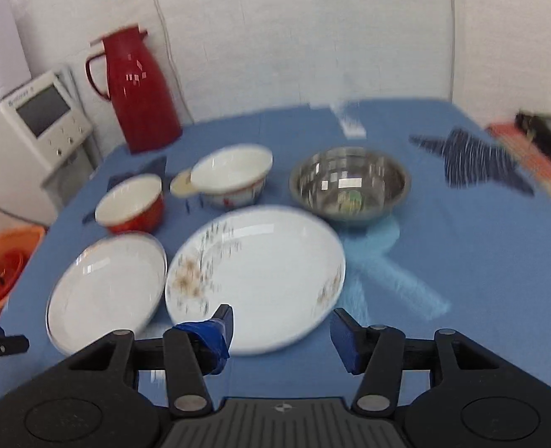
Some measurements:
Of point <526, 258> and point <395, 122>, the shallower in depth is point <526, 258>.
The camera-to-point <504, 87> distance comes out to 62.8 centimetres.
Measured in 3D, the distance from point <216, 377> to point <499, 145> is 60.2 centimetres.
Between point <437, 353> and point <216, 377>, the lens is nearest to point <437, 353>.
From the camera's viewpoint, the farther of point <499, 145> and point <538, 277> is point <499, 145>.
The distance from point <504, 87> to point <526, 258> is 64.4 centimetres.
